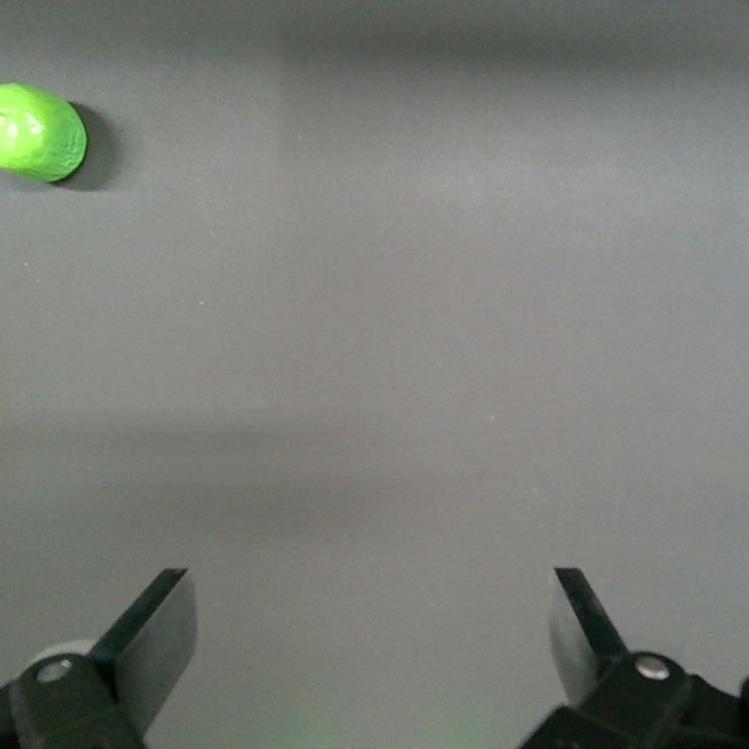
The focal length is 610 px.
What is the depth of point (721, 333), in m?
0.567
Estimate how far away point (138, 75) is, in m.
0.521
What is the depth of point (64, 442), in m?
0.587
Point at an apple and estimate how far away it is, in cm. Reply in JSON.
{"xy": [28, 131], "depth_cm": 47.1}
